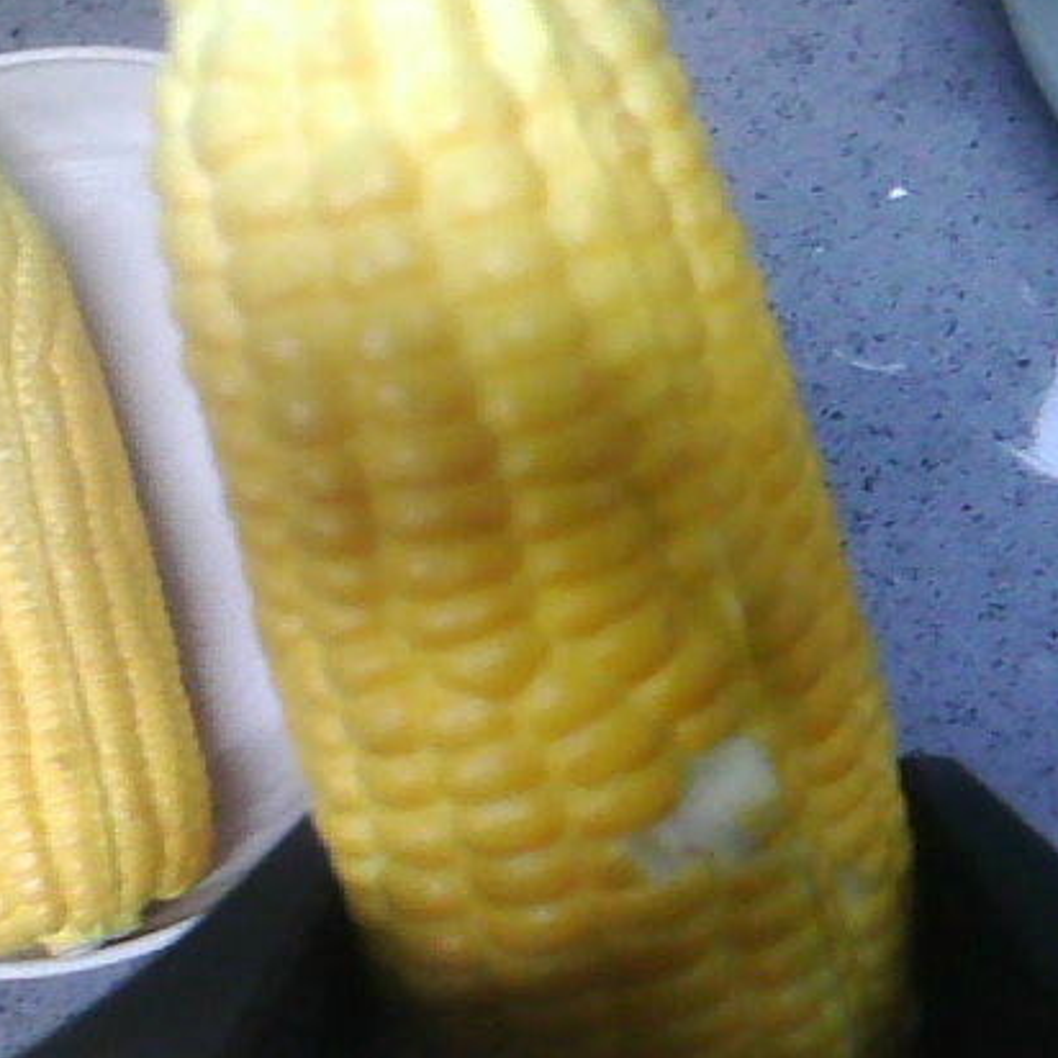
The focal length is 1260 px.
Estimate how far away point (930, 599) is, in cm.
28.2
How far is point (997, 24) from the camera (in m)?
0.311
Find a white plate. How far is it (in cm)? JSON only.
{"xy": [65, 116], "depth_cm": 29.0}
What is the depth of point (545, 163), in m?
0.076
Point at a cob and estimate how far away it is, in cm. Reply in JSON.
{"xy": [573, 656], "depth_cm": 8.1}
